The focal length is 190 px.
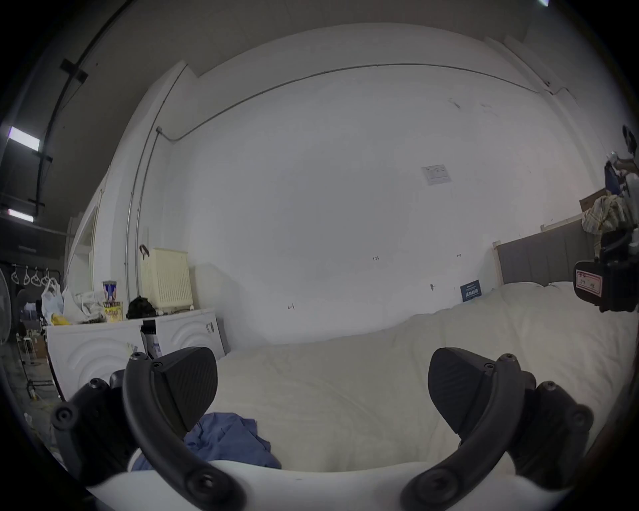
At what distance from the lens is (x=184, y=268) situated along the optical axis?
4.295 ft

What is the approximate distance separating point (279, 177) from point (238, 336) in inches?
52.46

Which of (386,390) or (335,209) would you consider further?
(335,209)

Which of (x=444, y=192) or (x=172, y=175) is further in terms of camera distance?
(x=172, y=175)

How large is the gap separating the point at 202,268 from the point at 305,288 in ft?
3.21

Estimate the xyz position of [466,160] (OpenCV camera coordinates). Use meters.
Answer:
(1.250, -0.820, 1.163)

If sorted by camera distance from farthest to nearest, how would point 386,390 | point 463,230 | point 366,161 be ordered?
1. point 366,161
2. point 463,230
3. point 386,390

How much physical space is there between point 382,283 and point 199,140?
8.424 ft

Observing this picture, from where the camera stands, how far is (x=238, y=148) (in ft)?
5.22

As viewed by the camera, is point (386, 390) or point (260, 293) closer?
point (386, 390)

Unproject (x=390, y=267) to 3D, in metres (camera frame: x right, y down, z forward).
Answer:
(0.470, 0.074, 1.200)

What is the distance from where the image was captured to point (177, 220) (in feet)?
5.40

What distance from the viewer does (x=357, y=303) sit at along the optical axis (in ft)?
3.97

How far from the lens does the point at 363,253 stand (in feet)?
4.09

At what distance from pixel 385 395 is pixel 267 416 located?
341 mm

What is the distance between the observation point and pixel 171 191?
173.3 centimetres

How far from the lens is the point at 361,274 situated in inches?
48.47

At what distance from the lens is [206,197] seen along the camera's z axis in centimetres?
158.4

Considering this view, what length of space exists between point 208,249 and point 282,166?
97.2 cm

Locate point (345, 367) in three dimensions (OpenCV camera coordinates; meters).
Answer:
(0.102, 0.444, 0.665)

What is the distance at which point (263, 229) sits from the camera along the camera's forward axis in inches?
55.46

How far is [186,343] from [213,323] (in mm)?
323

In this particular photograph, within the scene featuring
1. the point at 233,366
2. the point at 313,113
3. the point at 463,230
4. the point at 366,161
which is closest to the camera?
the point at 233,366
